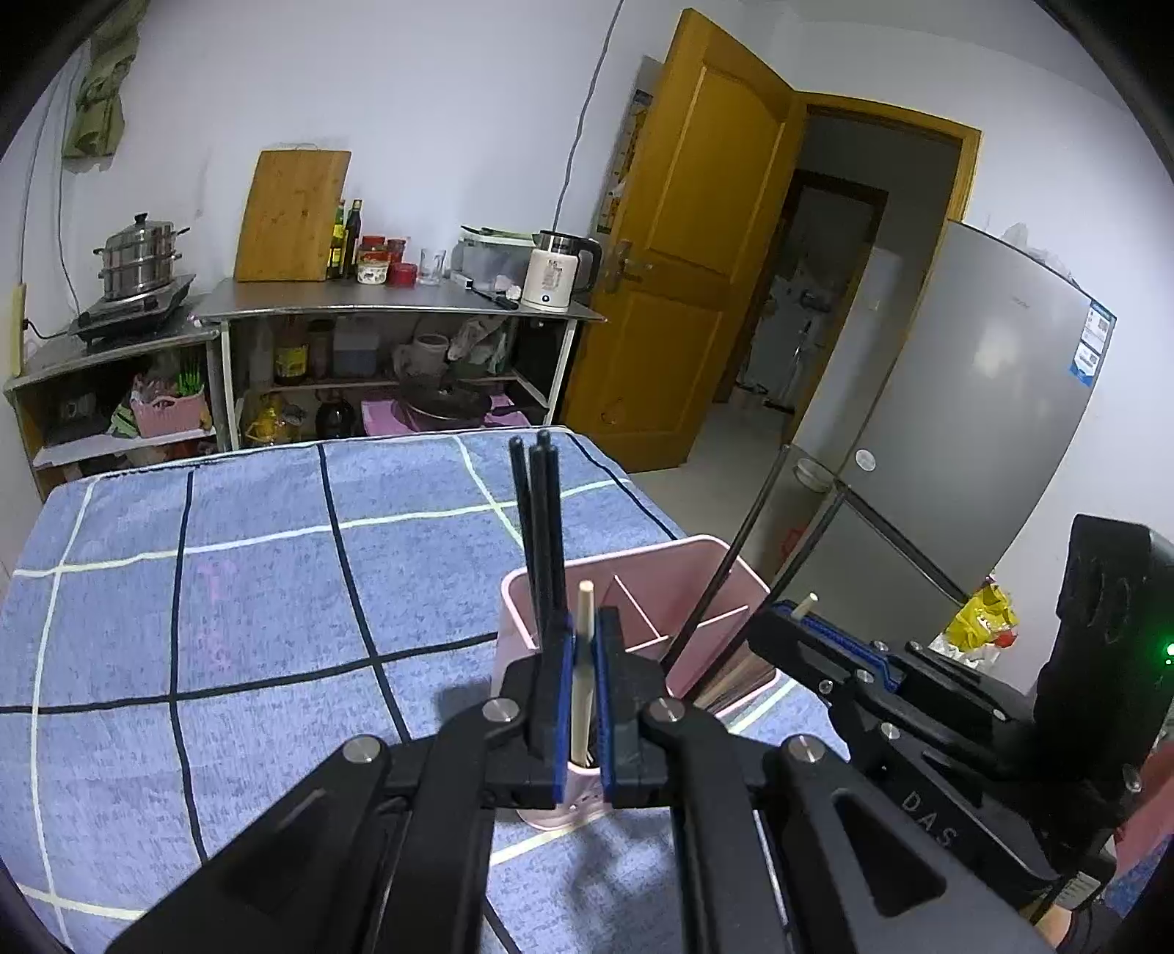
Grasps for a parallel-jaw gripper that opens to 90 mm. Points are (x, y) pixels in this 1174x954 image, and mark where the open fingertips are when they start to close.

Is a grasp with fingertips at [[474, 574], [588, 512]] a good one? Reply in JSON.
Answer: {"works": true}

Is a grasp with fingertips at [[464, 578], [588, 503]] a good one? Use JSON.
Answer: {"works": true}

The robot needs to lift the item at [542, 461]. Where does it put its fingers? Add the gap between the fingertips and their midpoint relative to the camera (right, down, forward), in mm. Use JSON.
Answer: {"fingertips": [[488, 556], [569, 518]], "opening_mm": 33, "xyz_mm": [-15, 10, 134]}

